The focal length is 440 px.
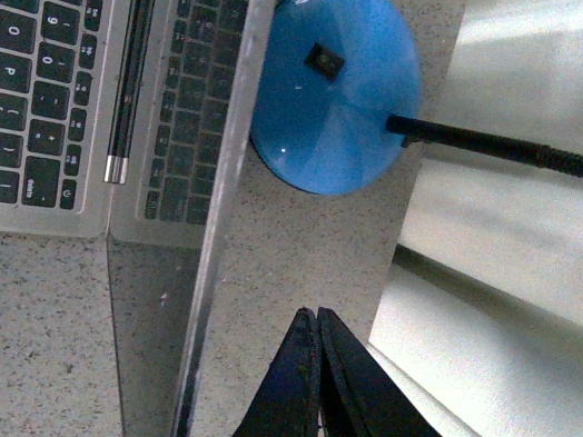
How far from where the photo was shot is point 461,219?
34.0 centimetres

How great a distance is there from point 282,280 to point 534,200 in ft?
0.60

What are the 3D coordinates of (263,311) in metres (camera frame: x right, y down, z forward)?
(-0.022, 0.072, 0.338)

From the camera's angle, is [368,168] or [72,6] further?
[368,168]

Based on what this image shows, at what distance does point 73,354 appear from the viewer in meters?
0.27

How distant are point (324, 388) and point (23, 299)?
230 mm

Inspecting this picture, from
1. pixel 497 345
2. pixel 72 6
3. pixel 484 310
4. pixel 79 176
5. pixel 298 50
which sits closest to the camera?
pixel 72 6

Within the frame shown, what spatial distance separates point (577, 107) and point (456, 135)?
3.78 inches

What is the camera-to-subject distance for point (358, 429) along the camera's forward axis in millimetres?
68

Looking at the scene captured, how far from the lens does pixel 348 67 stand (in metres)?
0.29

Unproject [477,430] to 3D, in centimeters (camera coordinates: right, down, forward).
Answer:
(12.3, 14.0, 29.5)

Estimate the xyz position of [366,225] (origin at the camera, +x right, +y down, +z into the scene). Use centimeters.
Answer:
(6.1, 0.6, 36.8)

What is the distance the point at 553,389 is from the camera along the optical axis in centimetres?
27.2

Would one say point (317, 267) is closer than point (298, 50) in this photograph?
No

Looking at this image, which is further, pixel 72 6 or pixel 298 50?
pixel 298 50

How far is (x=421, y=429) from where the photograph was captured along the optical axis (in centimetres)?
6.5

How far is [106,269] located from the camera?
0.27m

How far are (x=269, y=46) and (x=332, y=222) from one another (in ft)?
0.46

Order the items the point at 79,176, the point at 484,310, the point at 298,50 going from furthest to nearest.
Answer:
the point at 484,310, the point at 298,50, the point at 79,176

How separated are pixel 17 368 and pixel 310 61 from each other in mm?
257

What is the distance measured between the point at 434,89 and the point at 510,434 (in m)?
0.26

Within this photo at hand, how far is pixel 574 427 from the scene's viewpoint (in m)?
0.25

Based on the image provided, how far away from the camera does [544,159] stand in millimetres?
218
